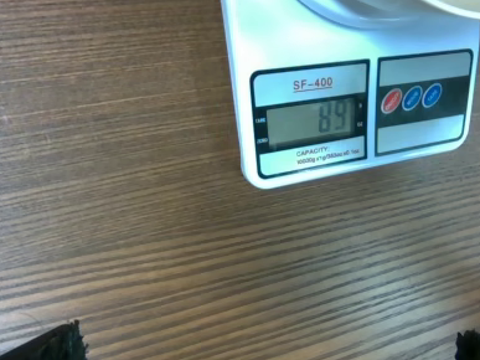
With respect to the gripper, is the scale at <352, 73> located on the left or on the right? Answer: Right!
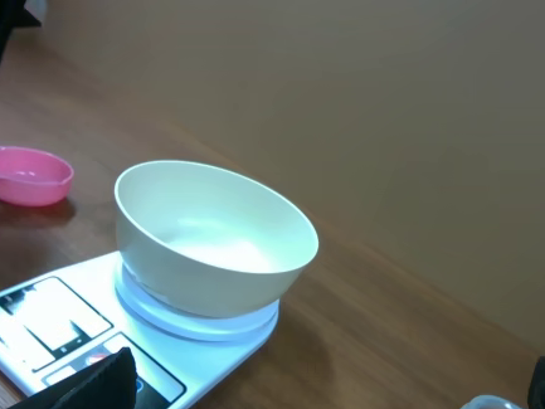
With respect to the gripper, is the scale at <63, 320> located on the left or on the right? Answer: Left!
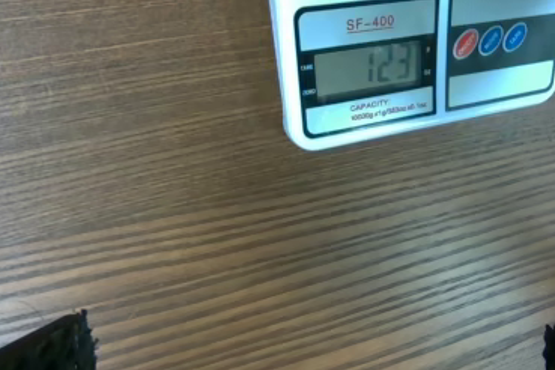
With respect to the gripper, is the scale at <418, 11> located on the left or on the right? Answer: Right!
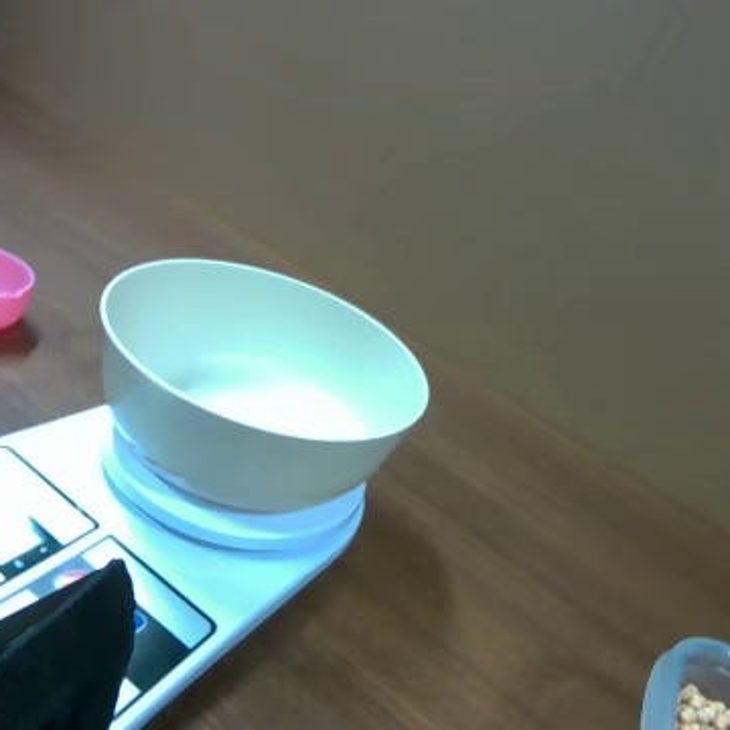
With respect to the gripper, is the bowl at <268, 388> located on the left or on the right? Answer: Left!
